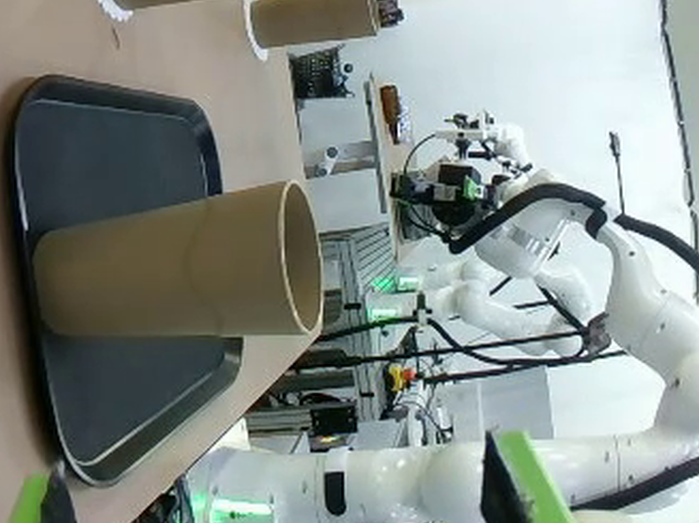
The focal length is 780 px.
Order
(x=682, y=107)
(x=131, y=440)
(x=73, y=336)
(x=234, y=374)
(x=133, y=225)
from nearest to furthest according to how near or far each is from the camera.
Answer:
(x=133, y=225)
(x=73, y=336)
(x=131, y=440)
(x=234, y=374)
(x=682, y=107)

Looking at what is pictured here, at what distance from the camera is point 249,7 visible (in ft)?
3.19

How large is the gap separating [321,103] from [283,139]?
6.792ft

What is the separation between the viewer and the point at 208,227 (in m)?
0.39

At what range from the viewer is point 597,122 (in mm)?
3505

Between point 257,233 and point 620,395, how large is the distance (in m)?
3.42

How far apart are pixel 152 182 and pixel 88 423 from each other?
226mm

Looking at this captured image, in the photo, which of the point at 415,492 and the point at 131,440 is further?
the point at 415,492

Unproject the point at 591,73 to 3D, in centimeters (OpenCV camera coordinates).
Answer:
(114.4, -85.6, 344.9)

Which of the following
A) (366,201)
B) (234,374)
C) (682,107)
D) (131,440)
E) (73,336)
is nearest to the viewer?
(73,336)

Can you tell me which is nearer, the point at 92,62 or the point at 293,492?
the point at 92,62

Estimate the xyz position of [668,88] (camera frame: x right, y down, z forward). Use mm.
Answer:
(1528, -786, 3423)

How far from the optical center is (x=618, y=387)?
11.334ft

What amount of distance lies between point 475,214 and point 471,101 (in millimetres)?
2569

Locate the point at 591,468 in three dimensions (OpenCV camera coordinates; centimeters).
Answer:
(29.1, 25.2, 88.5)

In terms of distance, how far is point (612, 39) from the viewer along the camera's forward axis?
339.0cm

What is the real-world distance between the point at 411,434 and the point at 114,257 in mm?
2107

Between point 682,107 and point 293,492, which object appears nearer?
point 293,492

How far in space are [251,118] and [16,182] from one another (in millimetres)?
578

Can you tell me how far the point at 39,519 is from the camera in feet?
0.35

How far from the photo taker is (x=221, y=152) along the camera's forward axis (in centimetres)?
82.2

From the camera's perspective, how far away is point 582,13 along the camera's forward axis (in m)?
3.38

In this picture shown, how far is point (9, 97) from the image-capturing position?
0.42 metres
